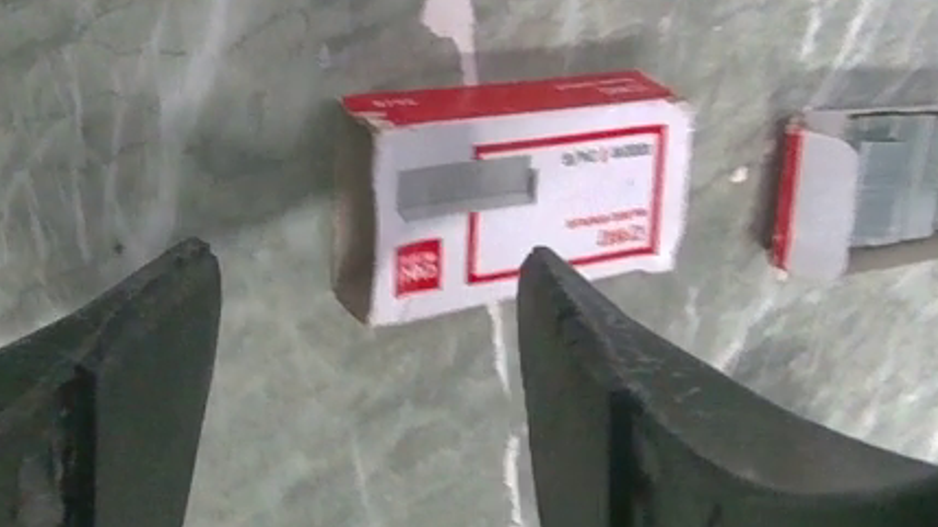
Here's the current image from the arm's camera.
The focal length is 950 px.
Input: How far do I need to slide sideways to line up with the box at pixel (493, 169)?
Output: 0.022 m to the right
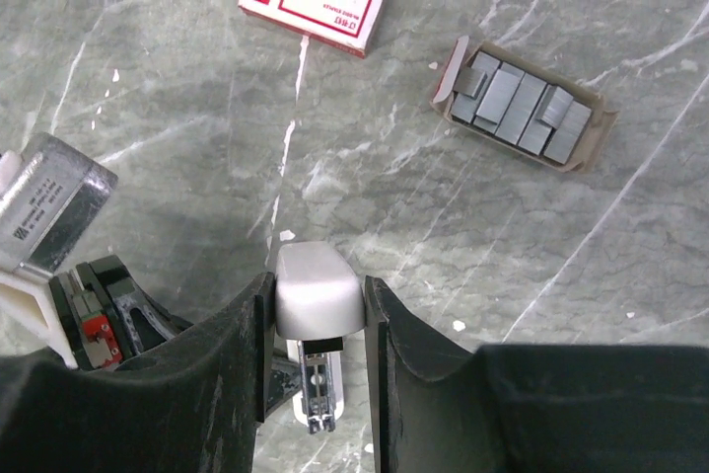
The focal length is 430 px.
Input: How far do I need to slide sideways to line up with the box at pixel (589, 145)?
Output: 0.136 m to the right
